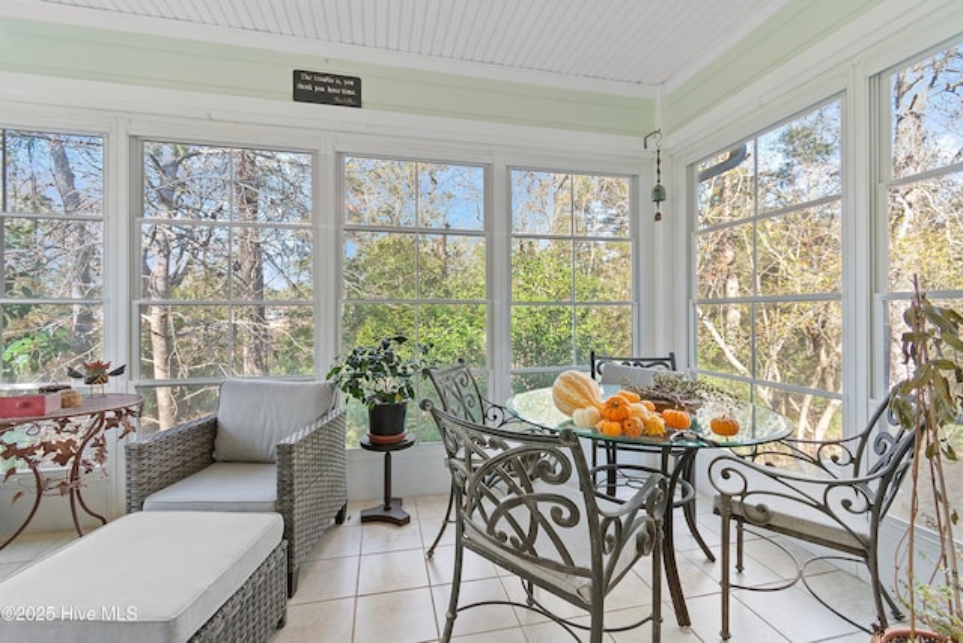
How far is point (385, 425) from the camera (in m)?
2.44
